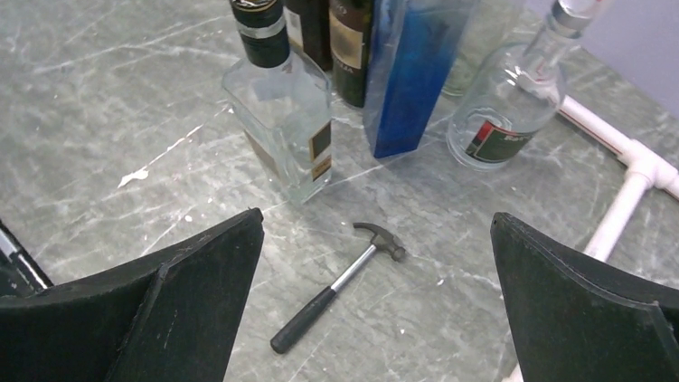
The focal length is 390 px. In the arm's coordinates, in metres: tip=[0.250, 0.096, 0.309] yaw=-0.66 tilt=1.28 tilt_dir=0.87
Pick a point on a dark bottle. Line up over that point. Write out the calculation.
Dark bottle: pixel (312, 39)
Where the gripper would land: (356, 295)
Error right in the picture ≈ -0.064 m
Error up in the picture ≈ 0.287 m
Picture right, in the arm's axes = (cos(yaw), sin(yaw)) = (cos(-0.66), sin(-0.66)) = (0.790, -0.613)
Picture up, in the arm's axes = (-sin(yaw), cos(yaw)) = (0.613, 0.790)
Move = error right · picture right + error up · picture up = -0.064 · (0.790, -0.613) + 0.287 · (0.613, 0.790) = (0.125, 0.266) m
Target = tip + move = (0.250, 0.096) + (0.125, 0.266) = (0.375, 0.362) m
Distance to move = √(0.125² + 0.266²) = 0.294 m
Lined up to begin with (within 0.02 m)? 0.294 ≥ 0.02, so no
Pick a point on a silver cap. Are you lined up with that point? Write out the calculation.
Silver cap: pixel (573, 8)
Where the gripper would land: (356, 295)
Error right in the picture ≈ 0.152 m
Error up in the picture ≈ 0.185 m
Picture right, in the arm's axes = (cos(yaw), sin(yaw)) = (cos(-0.66), sin(-0.66)) = (0.790, -0.613)
Picture up, in the arm's axes = (-sin(yaw), cos(yaw)) = (0.613, 0.790)
Move = error right · picture right + error up · picture up = 0.152 · (0.790, -0.613) + 0.185 · (0.613, 0.790) = (0.233, 0.053) m
Target = tip + move = (0.250, 0.096) + (0.233, 0.053) = (0.483, 0.149) m
Distance to move = √(0.233² + 0.053²) = 0.239 m
Lined up (within 0.02 m)? 0.239 ≥ 0.02, so no
